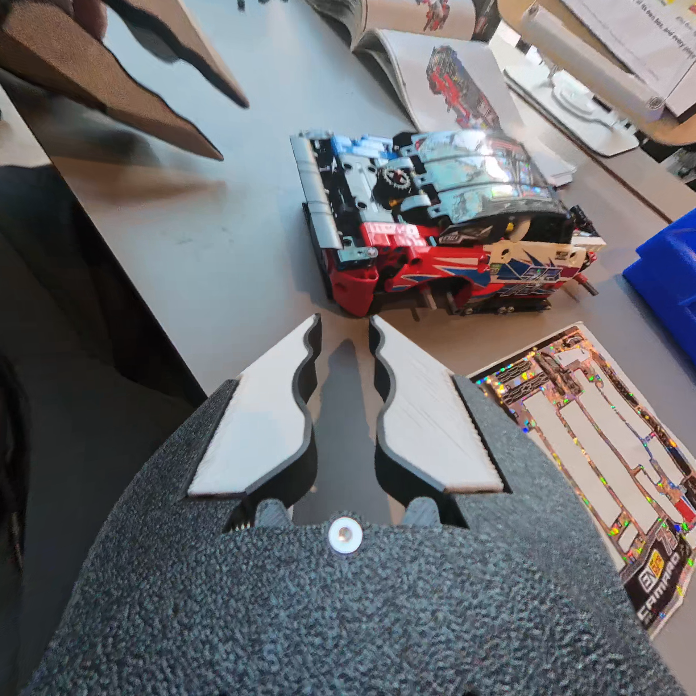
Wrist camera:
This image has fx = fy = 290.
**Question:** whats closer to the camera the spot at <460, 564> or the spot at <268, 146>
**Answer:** the spot at <460, 564>

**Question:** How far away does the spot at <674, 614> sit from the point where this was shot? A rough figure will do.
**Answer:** 6 in

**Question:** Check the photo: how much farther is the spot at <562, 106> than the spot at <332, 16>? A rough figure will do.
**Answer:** 3 in

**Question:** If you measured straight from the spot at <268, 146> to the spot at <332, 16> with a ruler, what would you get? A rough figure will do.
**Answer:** 12 in

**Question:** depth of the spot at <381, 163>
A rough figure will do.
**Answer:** 7 in

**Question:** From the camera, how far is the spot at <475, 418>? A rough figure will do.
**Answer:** 3 in

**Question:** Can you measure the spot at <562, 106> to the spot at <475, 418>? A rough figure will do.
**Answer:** 25 in

